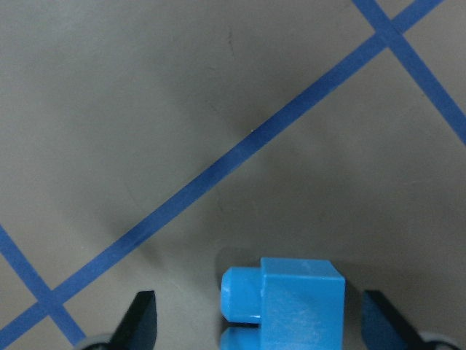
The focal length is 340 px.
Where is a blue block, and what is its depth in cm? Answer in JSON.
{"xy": [292, 297], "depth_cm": 15.6}
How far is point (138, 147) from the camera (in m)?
0.187
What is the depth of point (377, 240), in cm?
18.5
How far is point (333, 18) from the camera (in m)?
0.183
